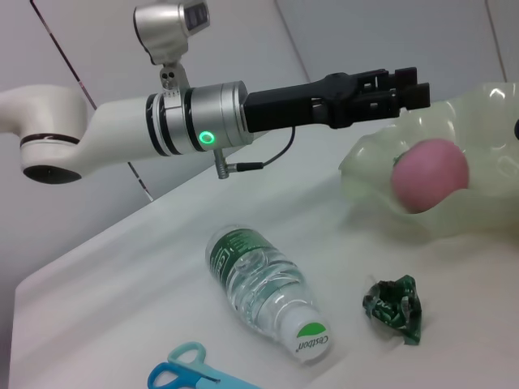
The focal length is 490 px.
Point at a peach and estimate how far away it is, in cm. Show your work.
Location: (430, 173)
Edges: (394, 192), (462, 153)
Size in the image = √((462 − 394)² + (192 − 153)²) = 78 px
Actual size ≈ 6.6 cm
Distance = focal length × actual size ÷ size in the image = 490 × 6.6 ÷ 78 = 41.5 cm
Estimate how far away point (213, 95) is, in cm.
41.3
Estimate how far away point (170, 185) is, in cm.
85.7
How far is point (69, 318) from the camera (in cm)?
57.3
